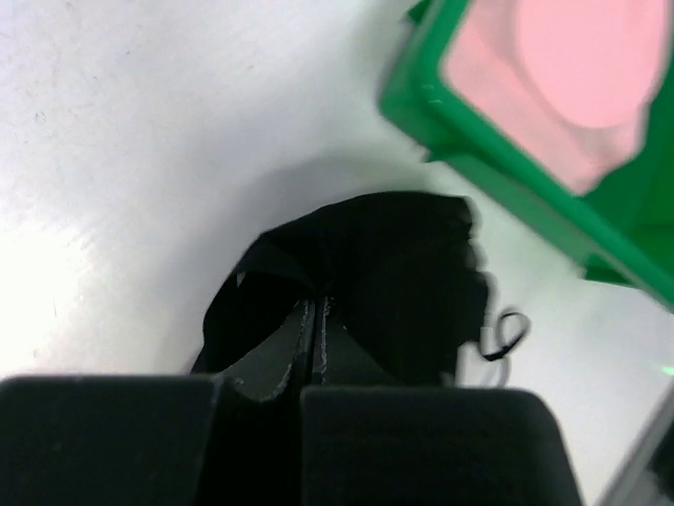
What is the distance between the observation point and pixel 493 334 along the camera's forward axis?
265 millimetres

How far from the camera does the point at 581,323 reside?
300 millimetres

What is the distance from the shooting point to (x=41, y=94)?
16.0 centimetres

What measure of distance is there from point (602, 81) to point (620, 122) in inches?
1.17

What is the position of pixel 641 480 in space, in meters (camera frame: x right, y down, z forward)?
(0.255, 0.186, 0.339)

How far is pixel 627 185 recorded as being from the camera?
1.001 feet

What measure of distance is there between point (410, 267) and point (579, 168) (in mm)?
162

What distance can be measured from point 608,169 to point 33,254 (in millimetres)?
329

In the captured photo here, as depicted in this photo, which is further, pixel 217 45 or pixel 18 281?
pixel 217 45

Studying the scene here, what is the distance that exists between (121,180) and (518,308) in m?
0.24

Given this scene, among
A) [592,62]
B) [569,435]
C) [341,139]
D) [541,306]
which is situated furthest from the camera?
[569,435]

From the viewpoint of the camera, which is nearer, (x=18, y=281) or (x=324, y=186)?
(x=18, y=281)

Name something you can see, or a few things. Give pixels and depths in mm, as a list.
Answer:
- pale pink bra (569, 63): 235 mm
- black garment (390, 264): 184 mm

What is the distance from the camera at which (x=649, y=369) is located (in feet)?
1.11

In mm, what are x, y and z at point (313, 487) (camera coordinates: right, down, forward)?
(-2, 17, 29)

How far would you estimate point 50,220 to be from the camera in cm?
16.4

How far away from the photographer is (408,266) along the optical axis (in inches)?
7.38

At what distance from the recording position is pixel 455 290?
200 mm
